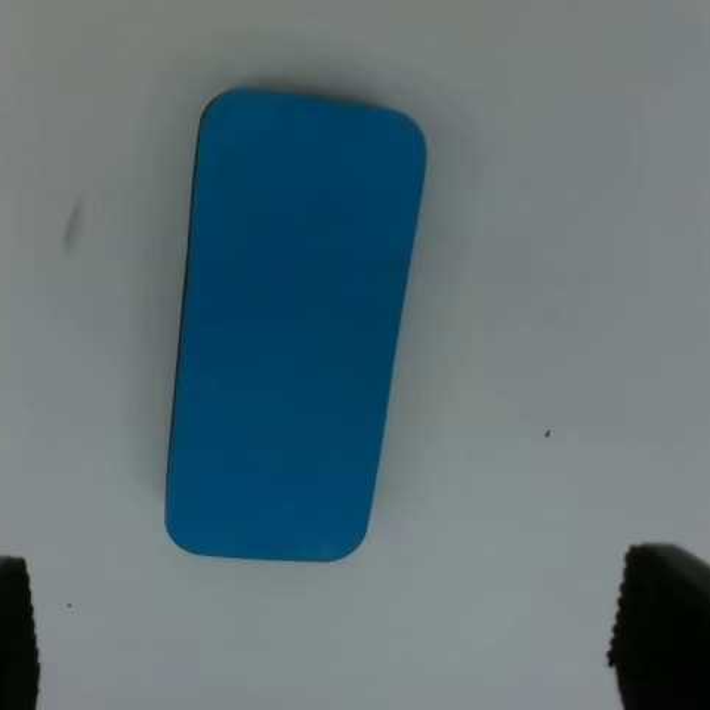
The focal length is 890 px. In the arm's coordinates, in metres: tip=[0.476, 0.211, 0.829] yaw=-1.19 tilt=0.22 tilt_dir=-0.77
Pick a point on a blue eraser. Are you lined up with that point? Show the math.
Blue eraser: at (295, 327)
Going straight down, the gripper lands at: (243, 388)
Offset right in the image ≈ 0.012 m
Offset up in the image ≈ 0.014 m
Image right, in the arm's axes = (cos(yaw), sin(yaw)) = (cos(-1.19), sin(-1.19)) = (0.372, -0.928)
Image up, in the arm's axes = (-sin(yaw), cos(yaw)) = (0.928, 0.372)
Move = offset right * image right + offset up * image up = 0.012 * (0.372, -0.928) + 0.014 * (0.928, 0.372) = (0.017, -0.006) m
Goal = tip + move = (0.476, 0.211) + (0.017, -0.006) = (0.493, 0.205) m
Distance to move = sqrt(0.017^2 + (-0.006)^2) = 0.018 m
Lined up (within 0.02 m)? 0.018 < 0.02, so yes
